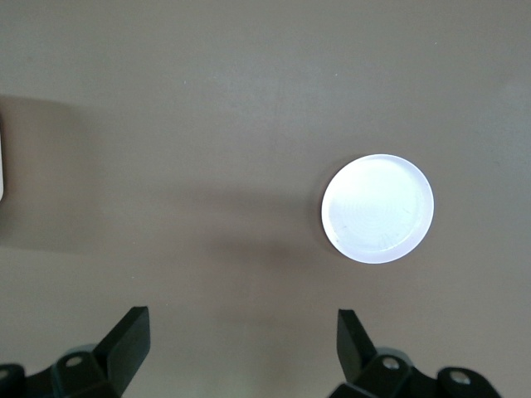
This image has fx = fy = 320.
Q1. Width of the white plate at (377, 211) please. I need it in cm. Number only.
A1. 18.6

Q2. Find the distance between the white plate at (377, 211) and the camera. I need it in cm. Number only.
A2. 54.4

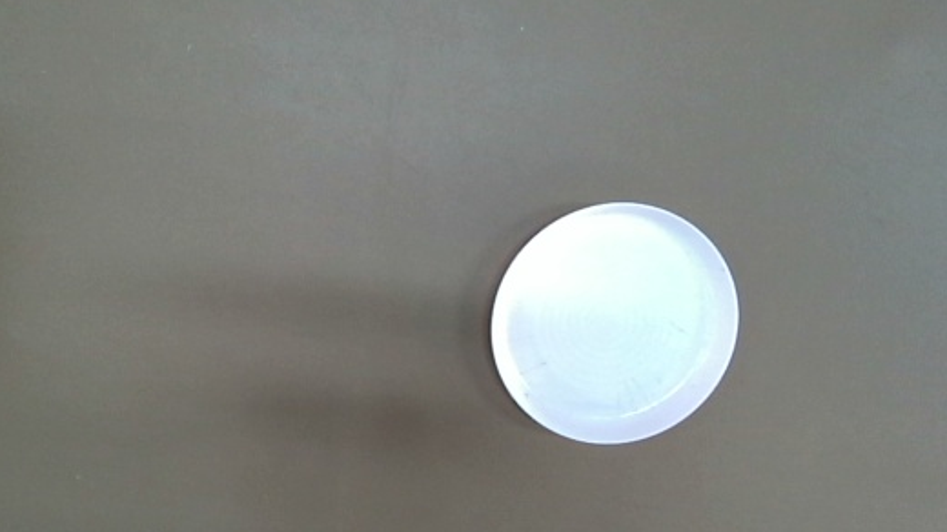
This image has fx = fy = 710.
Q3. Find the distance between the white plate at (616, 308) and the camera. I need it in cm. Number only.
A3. 54.0

